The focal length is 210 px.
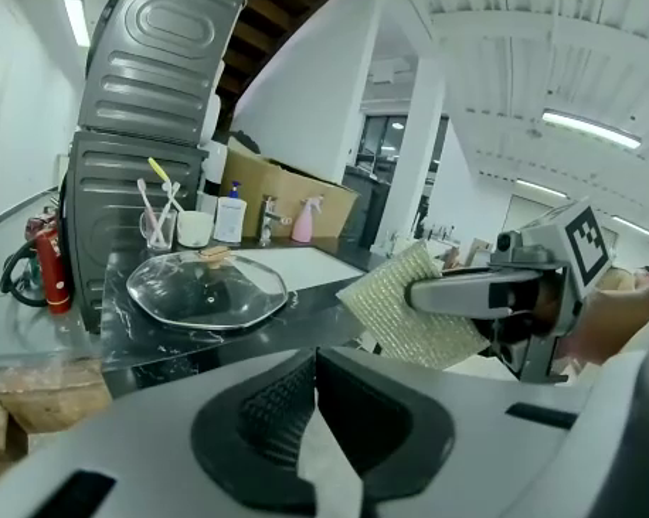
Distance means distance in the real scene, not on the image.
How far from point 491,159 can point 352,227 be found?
4.361 metres

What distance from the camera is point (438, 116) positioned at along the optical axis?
1.683 metres

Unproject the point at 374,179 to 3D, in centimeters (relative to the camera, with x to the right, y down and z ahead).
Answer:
(43.9, -68.5, 175.2)

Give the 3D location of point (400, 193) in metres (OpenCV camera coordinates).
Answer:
(0.717, -0.611, 1.907)

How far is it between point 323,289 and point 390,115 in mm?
6885

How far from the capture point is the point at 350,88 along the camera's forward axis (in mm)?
1167

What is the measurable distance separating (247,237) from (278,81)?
70.79 inches

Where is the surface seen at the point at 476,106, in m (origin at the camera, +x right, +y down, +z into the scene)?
(2.258, -2.157, 2.334)

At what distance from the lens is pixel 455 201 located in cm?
543.5

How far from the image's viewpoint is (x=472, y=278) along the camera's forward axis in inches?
6.02

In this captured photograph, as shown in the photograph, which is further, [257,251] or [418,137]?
[418,137]

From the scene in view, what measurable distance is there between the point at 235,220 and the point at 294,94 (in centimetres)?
151.1

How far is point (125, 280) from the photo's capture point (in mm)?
305

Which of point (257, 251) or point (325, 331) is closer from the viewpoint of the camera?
point (325, 331)

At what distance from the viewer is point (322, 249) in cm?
90.5

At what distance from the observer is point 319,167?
4.589 ft

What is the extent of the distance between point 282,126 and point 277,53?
0.954 metres

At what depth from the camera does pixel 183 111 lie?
61.7 cm

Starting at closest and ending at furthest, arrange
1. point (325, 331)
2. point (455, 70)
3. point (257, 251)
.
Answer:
point (325, 331), point (257, 251), point (455, 70)

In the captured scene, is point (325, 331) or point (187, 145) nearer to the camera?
point (325, 331)

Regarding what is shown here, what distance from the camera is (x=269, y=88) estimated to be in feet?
5.563

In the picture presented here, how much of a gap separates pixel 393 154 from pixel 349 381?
6744mm

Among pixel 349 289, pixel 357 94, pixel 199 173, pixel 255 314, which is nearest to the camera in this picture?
pixel 349 289
